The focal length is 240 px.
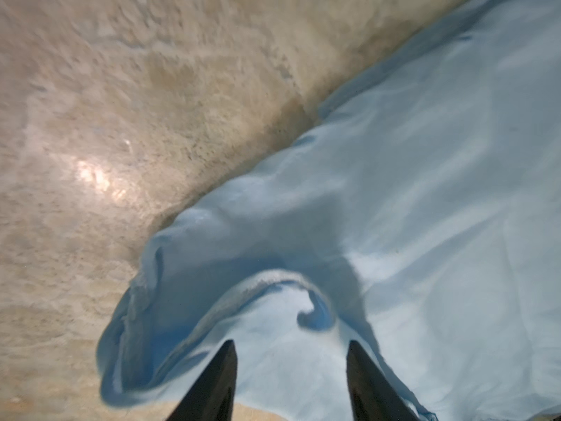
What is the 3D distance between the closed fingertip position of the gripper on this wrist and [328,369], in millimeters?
97

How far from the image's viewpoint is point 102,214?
0.322 feet

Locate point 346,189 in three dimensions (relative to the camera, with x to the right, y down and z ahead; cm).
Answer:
(3.1, -0.9, 10.9)

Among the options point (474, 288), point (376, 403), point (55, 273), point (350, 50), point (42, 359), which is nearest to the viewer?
point (376, 403)

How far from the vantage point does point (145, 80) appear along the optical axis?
0.263 ft

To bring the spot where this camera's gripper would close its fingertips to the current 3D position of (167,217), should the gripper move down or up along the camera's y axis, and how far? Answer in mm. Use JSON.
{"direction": "up", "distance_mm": 50}

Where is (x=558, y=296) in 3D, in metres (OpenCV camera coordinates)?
(0.260, 0.075, 0.206)

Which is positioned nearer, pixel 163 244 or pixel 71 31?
pixel 71 31

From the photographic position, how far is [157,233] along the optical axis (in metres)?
0.10

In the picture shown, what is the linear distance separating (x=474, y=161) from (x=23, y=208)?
19.4cm

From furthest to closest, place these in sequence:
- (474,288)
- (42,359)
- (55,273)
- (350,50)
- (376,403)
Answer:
(474,288) → (42,359) → (55,273) → (350,50) → (376,403)

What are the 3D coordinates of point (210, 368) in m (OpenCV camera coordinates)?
(-0.022, 0.048, 0.076)

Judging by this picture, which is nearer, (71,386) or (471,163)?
(471,163)

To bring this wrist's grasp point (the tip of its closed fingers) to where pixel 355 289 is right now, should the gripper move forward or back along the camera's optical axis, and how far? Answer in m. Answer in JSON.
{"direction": "forward", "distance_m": 0.047}

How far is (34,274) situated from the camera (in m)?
0.10

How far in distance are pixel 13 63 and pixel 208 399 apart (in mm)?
106

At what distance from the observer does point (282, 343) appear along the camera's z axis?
0.456 feet

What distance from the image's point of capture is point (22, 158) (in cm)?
8.4

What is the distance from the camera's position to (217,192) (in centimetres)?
9.8

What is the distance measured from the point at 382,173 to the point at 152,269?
10.8cm

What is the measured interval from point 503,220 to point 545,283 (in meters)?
0.11

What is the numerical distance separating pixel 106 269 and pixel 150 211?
0.04 m

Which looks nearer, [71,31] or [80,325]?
[71,31]

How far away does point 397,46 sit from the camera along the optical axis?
88 millimetres

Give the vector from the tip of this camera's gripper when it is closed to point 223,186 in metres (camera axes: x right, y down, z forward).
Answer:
(-0.027, -0.062, 0.005)

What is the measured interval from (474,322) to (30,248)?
29.6cm

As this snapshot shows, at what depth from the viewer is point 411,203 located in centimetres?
11.8
